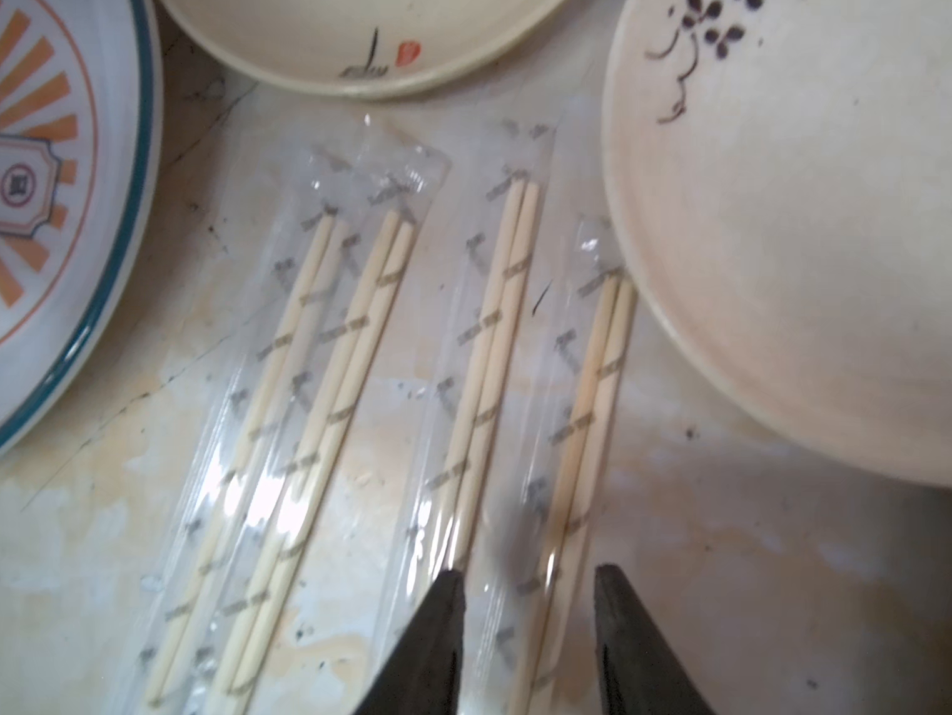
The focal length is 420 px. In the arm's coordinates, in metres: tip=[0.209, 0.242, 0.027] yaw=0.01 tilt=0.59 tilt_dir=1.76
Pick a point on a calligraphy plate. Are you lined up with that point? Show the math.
Calligraphy plate: pixel (39, 69)
Spot straight below the gripper: (536, 572)
Gap right in the image ≈ -0.157 m
Gap up in the image ≈ 0.141 m
Image right, in the arm's axes = (cos(yaw), sin(yaw)) = (cos(0.01), sin(0.01)) = (1.000, 0.010)
Image up, in the arm's axes = (-sin(yaw), cos(yaw)) = (-0.010, 1.000)
Move = gap right × image right + gap up × image up = -0.157 × (1.000, 0.010) + 0.141 × (-0.010, 1.000) = (-0.158, 0.139) m
Goal = tip + move = (0.209, 0.242) + (-0.158, 0.139) = (0.051, 0.381) m
Length of the move = √((-0.158)² + 0.139²) = 0.210 m
Lined up (within 0.02 m)? 0.210 ≥ 0.02, so no
